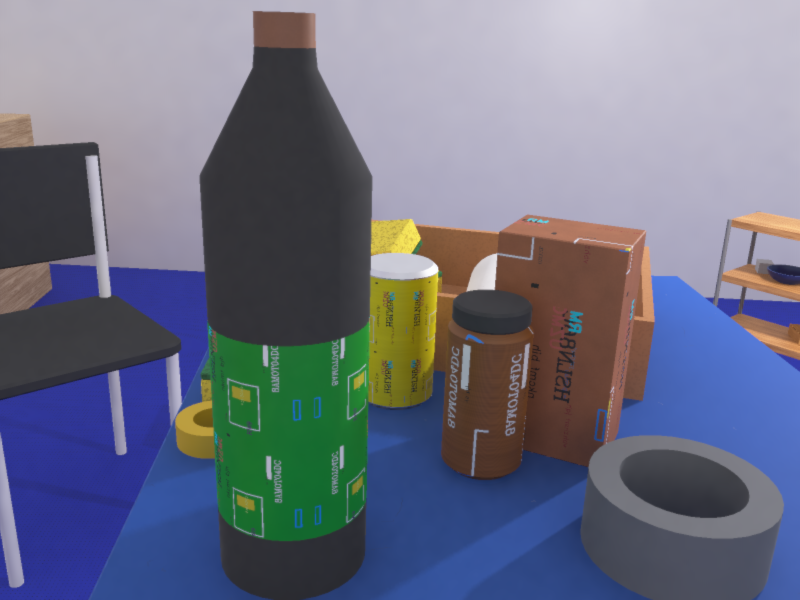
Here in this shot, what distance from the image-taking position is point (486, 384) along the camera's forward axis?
523 millimetres

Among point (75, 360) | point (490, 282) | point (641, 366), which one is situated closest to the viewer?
point (641, 366)

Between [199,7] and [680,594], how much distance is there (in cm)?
336.8

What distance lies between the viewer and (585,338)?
0.547 meters

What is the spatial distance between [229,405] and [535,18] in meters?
3.155

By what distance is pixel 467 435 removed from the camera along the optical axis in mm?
540

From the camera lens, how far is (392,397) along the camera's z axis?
644mm

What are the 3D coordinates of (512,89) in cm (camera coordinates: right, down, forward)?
(48.7, -91.2, 333.0)

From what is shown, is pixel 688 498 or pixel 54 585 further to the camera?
pixel 54 585

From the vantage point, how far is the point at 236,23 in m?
3.321

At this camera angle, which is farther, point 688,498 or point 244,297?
point 688,498

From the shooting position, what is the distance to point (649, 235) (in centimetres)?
349.7

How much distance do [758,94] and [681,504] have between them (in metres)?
3.216

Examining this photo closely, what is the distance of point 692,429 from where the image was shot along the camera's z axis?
0.637 meters

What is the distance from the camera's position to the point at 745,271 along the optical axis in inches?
77.20

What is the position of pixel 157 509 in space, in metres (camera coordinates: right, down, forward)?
(-0.161, 0.139, 0.509)

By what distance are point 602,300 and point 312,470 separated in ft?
0.795

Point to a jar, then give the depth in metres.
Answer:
(486, 383), 0.523 metres
